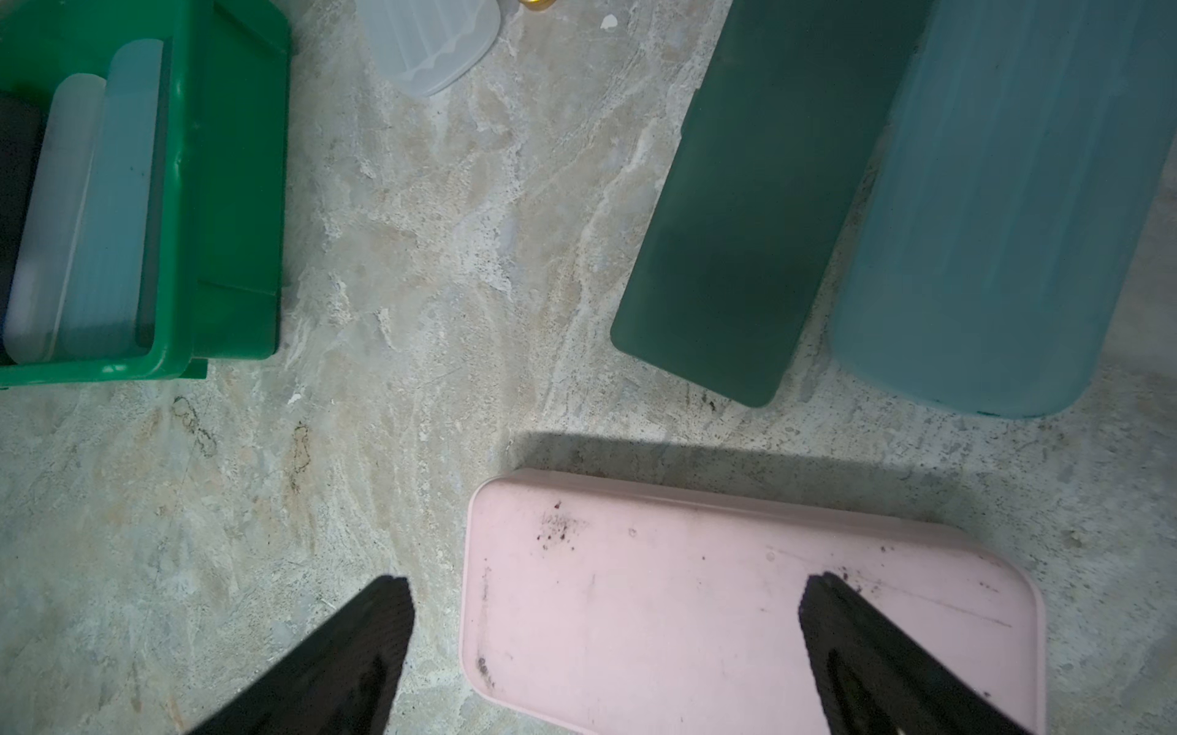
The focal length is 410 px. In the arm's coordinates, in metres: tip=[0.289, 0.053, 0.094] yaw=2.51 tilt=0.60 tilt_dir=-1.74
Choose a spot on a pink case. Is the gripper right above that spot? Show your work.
Pink case: pixel (631, 590)
Spot straight below the gripper: (643, 519)
Gap right in the image ≈ -0.005 m
Gap up in the image ≈ -0.025 m
Image right, in the arm's axes = (cos(yaw), sin(yaw)) = (cos(2.51), sin(2.51)) = (-0.807, 0.590)
Image up, in the arm's axes = (-sin(yaw), cos(yaw)) = (-0.590, -0.807)
Move = gap right × image right + gap up × image up = -0.005 × (-0.807, 0.590) + (-0.025) × (-0.590, -0.807) = (0.019, 0.017) m
Goal = tip + move = (0.289, 0.053) + (0.019, 0.017) = (0.308, 0.070) m
Distance to move = √(0.019² + 0.017²) = 0.025 m
Lined up (within 0.02 m)? 0.025 ≥ 0.02, so no
